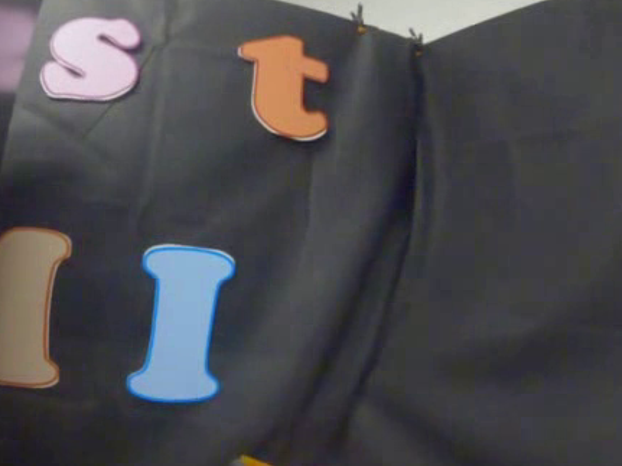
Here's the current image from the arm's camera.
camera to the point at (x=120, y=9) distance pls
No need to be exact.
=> Somewhere near 0.82 m.
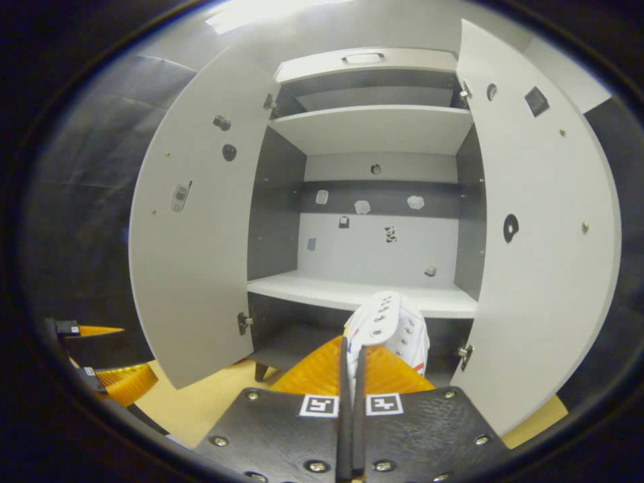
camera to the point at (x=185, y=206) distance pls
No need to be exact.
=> Somewhere near 0.28 m.
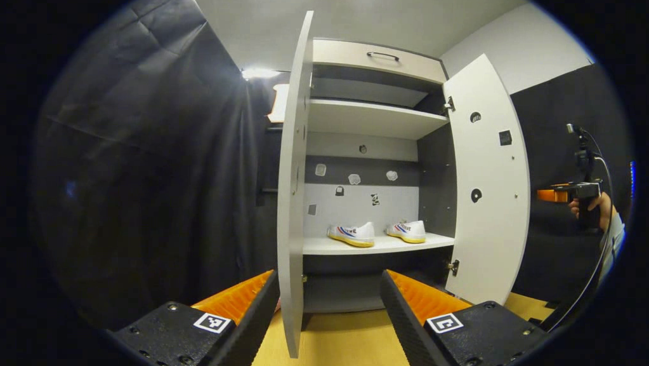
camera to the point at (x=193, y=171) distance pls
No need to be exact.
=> Somewhere near 0.69 m.
